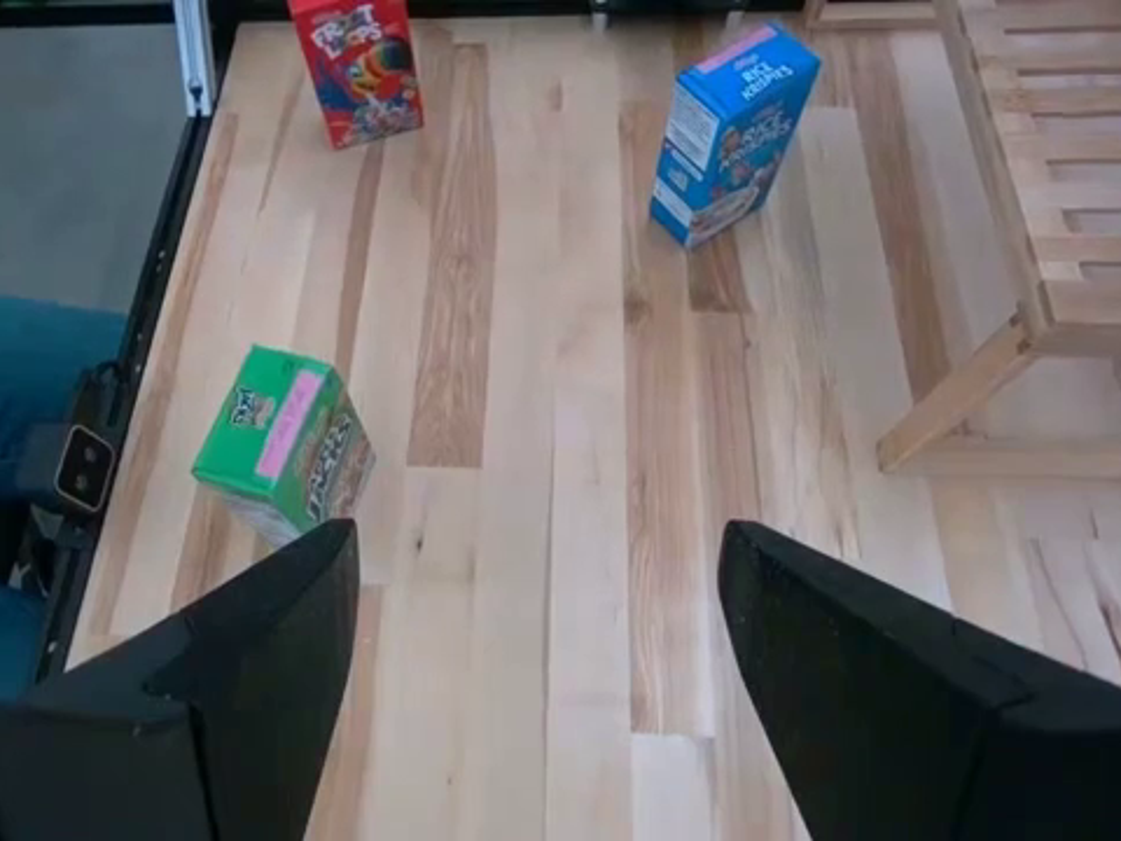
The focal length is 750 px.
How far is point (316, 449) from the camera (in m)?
0.37
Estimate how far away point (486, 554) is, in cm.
44.2
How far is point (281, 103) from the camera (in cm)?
61.3
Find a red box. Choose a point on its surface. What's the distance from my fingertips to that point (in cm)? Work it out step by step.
Where the fingertips would meet: pixel (545, 554), depth ≈ 10.9 cm
Red box: pixel (379, 101), depth ≈ 55.6 cm
Forward = object depth - fingertip depth = 55.6 - 10.9 = 44.7 cm
Right of the fingertips ≈ -8.0 cm
Down from the fingertips ≈ -26.0 cm
Straight-line distance = √(forward² + right² + down²) = √(44.7² + (-8.0)² + (-26.0)²) = 52.3 cm
